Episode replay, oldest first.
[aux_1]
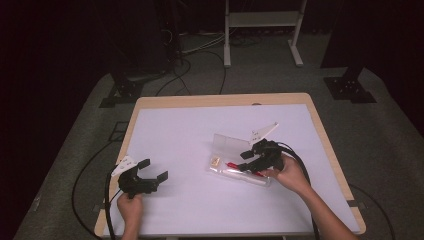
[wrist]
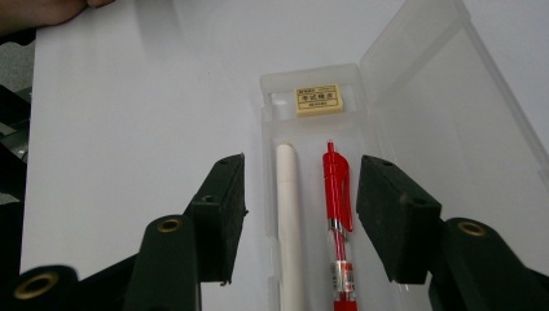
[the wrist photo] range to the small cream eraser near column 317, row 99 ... 19.9 centimeters
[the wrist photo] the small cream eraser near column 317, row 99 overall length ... 3.1 centimeters
